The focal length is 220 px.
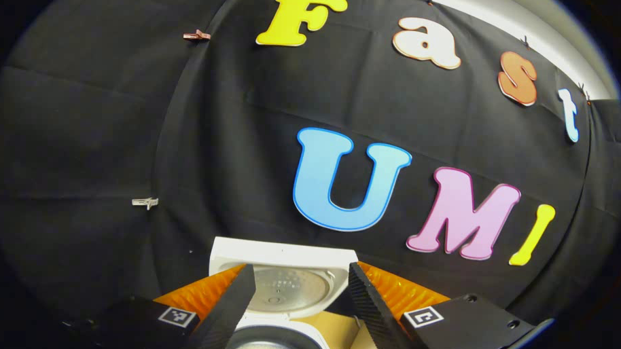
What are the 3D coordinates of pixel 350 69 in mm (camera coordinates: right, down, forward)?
(131, -371, 600)

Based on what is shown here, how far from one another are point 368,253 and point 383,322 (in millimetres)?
584

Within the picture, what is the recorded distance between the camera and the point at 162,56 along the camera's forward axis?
1.682ft

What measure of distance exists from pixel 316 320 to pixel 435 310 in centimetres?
69.3

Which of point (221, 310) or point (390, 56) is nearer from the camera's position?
point (221, 310)

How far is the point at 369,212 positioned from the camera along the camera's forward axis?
23.88 inches

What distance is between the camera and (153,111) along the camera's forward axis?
574mm

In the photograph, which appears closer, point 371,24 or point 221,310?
point 221,310

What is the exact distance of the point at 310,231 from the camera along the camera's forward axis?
639 millimetres

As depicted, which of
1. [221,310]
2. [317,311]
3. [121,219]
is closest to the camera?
[221,310]

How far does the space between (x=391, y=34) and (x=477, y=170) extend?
0.578 meters

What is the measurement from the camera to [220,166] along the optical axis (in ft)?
2.182

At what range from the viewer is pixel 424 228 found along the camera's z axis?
57.2 centimetres

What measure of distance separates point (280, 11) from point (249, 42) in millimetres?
199

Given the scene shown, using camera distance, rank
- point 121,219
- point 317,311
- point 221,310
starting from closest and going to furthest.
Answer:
point 221,310 → point 317,311 → point 121,219

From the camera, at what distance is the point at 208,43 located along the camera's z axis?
634 mm

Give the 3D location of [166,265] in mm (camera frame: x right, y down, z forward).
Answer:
(-594, 444, 685)

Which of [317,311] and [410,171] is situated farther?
[410,171]

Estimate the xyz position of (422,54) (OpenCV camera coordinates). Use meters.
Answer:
(0.375, -0.438, 0.539)

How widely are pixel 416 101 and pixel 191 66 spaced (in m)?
0.792

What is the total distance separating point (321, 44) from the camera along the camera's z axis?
0.612m

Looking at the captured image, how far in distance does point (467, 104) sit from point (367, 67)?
35.3 centimetres

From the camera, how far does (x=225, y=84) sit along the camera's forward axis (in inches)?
25.31
